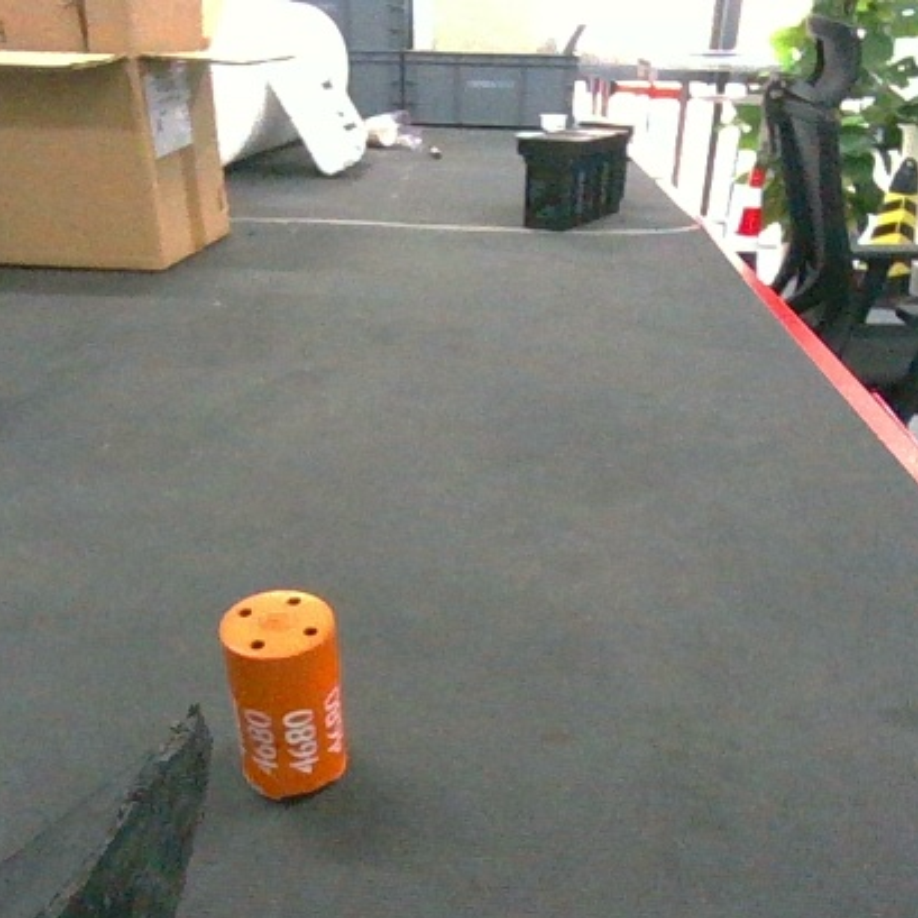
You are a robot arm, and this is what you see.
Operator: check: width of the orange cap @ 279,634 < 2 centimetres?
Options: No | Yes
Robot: No
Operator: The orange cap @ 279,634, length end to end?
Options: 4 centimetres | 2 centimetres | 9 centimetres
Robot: 9 centimetres
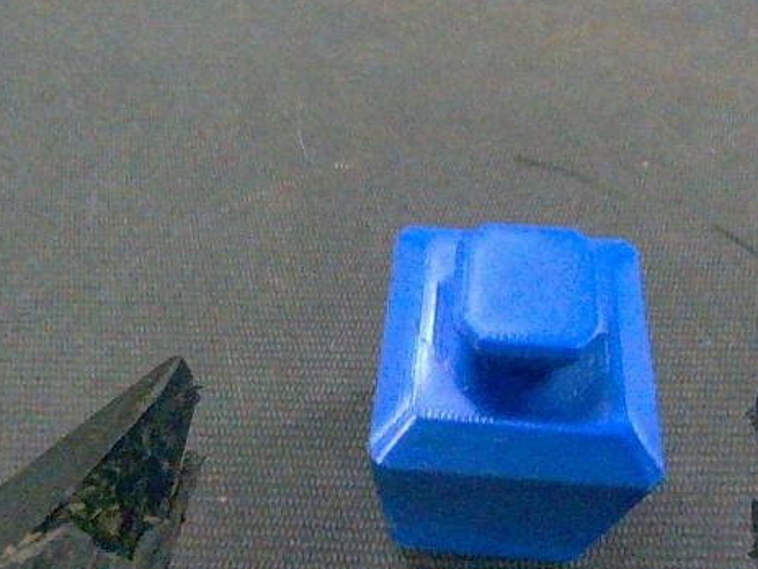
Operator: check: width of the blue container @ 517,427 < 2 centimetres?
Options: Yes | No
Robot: No
